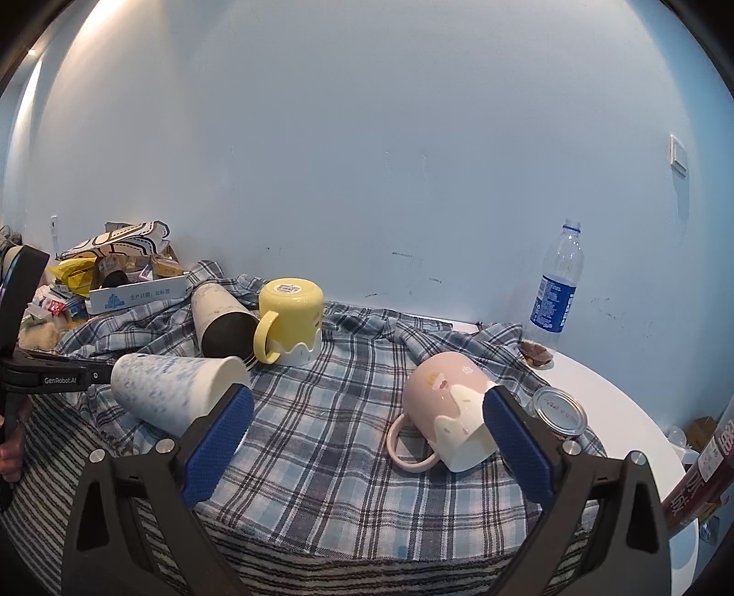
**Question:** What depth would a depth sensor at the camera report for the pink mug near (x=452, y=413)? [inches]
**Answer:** 7.9 in

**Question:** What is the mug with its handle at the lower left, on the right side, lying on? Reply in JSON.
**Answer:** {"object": "mug", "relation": "on", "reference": "plaid cloth"}

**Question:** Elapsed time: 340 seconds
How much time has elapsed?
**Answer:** 340 seconds

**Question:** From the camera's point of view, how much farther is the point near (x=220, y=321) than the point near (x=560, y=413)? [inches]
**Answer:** 3.8 in

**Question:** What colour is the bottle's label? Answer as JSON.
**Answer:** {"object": "bottle label", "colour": "blue"}

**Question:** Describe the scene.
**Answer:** Several cups and mugs lie or stand on a plaid cloth spread over a table against a pale blue wall. A bottle stands near the wall on the right, and a box full of assorted items sits on the left. Gripper jaws with blue pads reach in from the bottom of the view.

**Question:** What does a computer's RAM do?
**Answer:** RAM temporarily holds the data and programs a computer is currently using.

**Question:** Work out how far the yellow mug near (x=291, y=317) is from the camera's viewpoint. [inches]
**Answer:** 12.6 in

